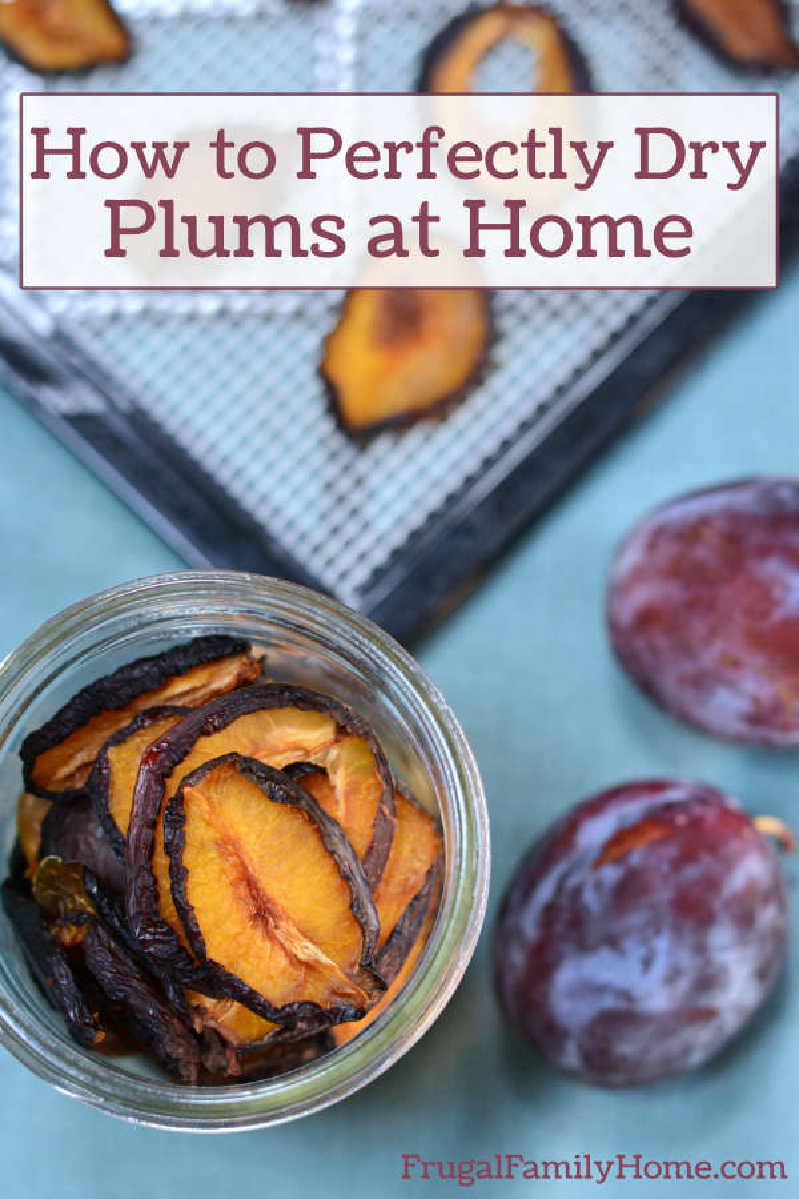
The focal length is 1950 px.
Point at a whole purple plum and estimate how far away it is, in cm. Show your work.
Location: (641, 931)
Endpoints: (545, 1054), (737, 806)
Apparent size = sqrt((737 - 545)^2 + (1054 - 806)^2) = 314 px
Physical size: about 4.9 cm
Distance = focal length * physical size / apparent size = 1950 * 4.9 / 314 = 30.4 cm
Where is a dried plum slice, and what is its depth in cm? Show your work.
Location: (213, 737)
Endpoints: (128, 921), (328, 697)
Apparent size = sqrt((328 - 128)^2 + (921 - 697)^2) = 300 px
Physical size: about 4.0 cm
Distance = focal length * physical size / apparent size = 1950 * 4.0 / 300 = 26.0 cm
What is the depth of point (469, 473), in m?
0.335
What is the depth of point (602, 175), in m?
0.342
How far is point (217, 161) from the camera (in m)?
0.338
